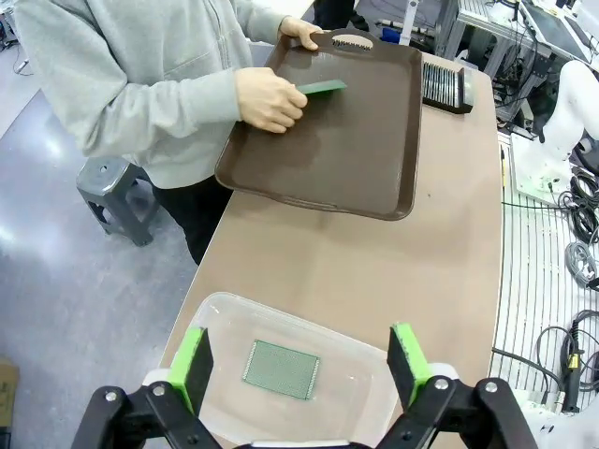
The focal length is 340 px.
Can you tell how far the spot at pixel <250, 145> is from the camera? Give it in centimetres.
Close to 54.5 centimetres.
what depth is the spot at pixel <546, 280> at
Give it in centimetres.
It's about 74.8 centimetres away.
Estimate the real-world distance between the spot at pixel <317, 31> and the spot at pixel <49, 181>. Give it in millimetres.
2083 millimetres
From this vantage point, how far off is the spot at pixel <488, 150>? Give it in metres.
About 0.769 metres.
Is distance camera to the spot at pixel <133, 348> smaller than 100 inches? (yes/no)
yes
